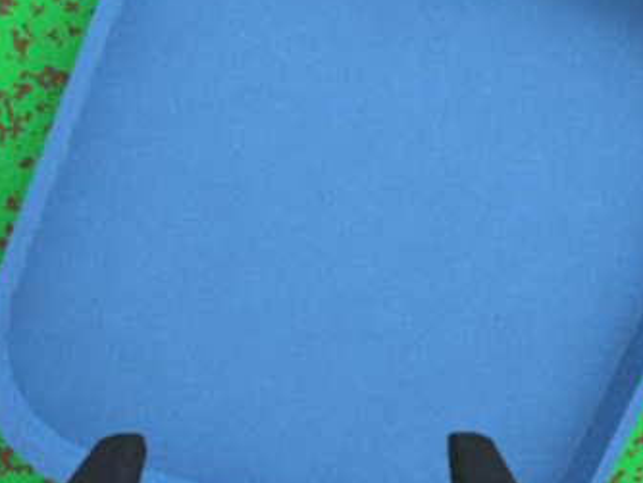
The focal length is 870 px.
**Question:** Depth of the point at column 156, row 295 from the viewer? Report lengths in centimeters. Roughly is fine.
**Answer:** It's 35 centimeters away.

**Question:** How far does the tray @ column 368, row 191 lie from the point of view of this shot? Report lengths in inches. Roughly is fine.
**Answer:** Roughly 14 inches.

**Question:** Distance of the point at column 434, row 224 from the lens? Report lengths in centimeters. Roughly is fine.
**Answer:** I'd estimate 36 centimeters.

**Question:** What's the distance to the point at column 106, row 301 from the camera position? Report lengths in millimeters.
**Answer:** Depth: 351 millimeters.

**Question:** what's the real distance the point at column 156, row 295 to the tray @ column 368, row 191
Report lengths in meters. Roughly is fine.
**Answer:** ~0.10 meters

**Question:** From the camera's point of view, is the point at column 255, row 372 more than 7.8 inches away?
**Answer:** Yes.

